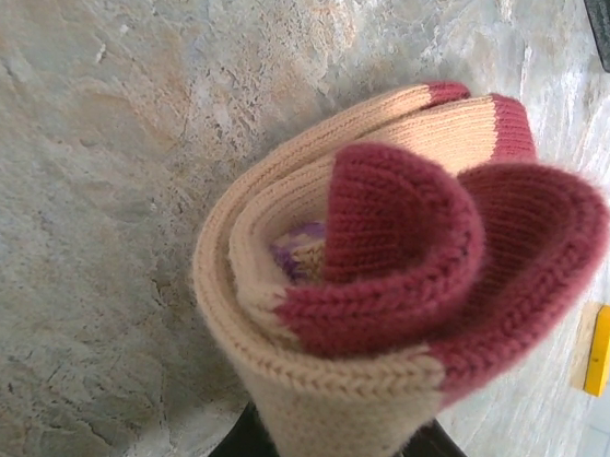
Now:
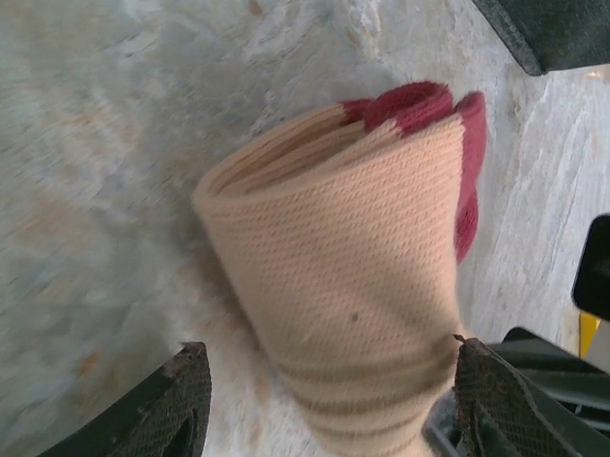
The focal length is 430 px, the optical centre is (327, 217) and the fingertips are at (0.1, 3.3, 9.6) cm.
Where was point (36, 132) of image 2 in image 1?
[297, 11]
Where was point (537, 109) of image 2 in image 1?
[604, 106]
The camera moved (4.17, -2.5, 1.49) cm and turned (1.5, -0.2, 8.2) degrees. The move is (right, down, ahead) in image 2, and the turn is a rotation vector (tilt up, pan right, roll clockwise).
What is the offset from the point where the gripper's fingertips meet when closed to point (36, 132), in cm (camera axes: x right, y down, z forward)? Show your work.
Match in image 1: (297, 11)
Lens distortion: small
Without the rotation = (297, 11) rotated by (-1.5, 0.2, -8.2) degrees = (271, 31)
Parallax in x = 271 - 36 = 235 px
Pixels from centre = 271 - 327 = -56 px
Depth = (focal length · move right - pixels from centre · move ahead) / parallax = (430 · 4.17 - (-56) · 1.49) / 235 = (1793.1 - (-83.44)) / 235 = 1876.54 / 235 = 8.0 cm
Right of the camera = (x - centre x) · depth / focal length = (36 - 327) · 8.0 / 430 = -5.4 cm
Down from the camera = (y - centre y) · depth / focal length = (132 - 217) · 8.0 / 430 = -1.6 cm
Offset = (right, down, depth) - fingertips = (-5.4, -1.6, 8.0) - (0.1, 3.3, 9.6) = (-5.5, -4.9, -1.6) cm
If I closed now, would that point be between the fingertips? no
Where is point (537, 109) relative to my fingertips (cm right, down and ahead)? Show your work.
Match in image 1: (604, 106)
Lens distortion: small
Without the rotation = (604, 106) rotated by (-1.5, 0.2, -8.2) degrees = (586, 80)
Parallax in x = 586 - 537 = 49 px
Pixels from centre = 586 - 327 = 259 px
Depth = (focal length · move right - pixels from centre · move ahead) / parallax = (430 · 4.17 - 259 · 1.49) / 49 = (1793.1 - 385.91) / 49 = 1407.19 / 49 = 28.7 cm
Right of the camera = (x - centre x) · depth / focal length = (537 - 327) · 28.7 / 430 = 14.0 cm
Down from the camera = (y - centre y) · depth / focal length = (109 - 217) · 28.7 / 430 = -7.2 cm
Offset = (right, down, depth) - fingertips = (14.0, -7.2, 28.7) - (0.1, 3.3, 9.6) = (13.9, -10.5, 19.1) cm
If I closed now, would that point be between the fingertips? no
